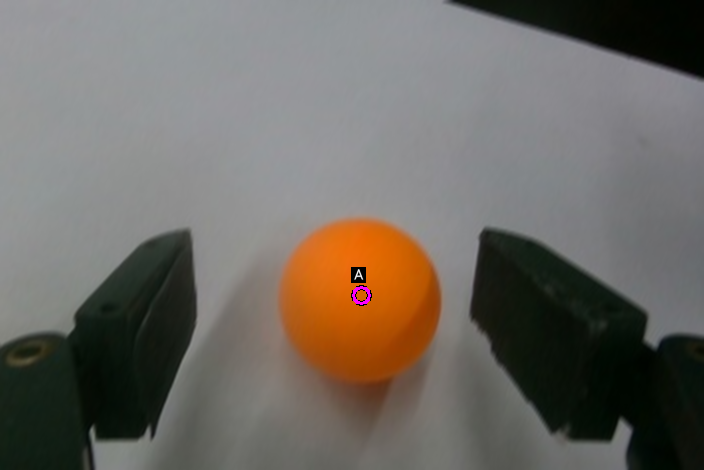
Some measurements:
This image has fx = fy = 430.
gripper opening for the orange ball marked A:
0.037 m
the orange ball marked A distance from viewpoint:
0.092 m
